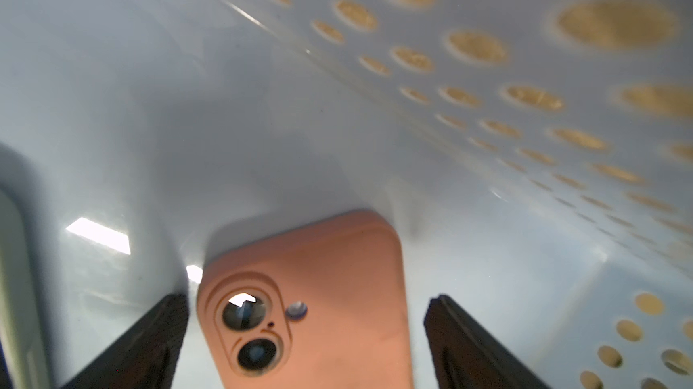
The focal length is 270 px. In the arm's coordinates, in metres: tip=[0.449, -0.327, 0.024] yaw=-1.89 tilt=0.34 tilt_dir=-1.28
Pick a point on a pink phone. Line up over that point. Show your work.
Pink phone: at (304, 308)
Going straight down, the gripper lands at: (310, 307)
Error right in the image ≈ -0.003 m
Error up in the image ≈ 0.004 m
Image right, in the arm's axes = (cos(yaw), sin(yaw)) = (cos(-1.89), sin(-1.89)) = (-0.314, -0.949)
Image up, in the arm's axes = (-sin(yaw), cos(yaw)) = (0.949, -0.314)
Move = error right × image right + error up × image up = -0.003 × (-0.314, -0.949) + 0.004 × (0.949, -0.314) = (0.005, 0.002) m
Goal = tip + move = (0.449, -0.327) + (0.005, 0.002) = (0.454, -0.325) m
Distance to move = √(0.005² + 0.002²) = 0.005 m
Lined up before moving (within 0.02 m)? 0.005 < 0.02, so yes
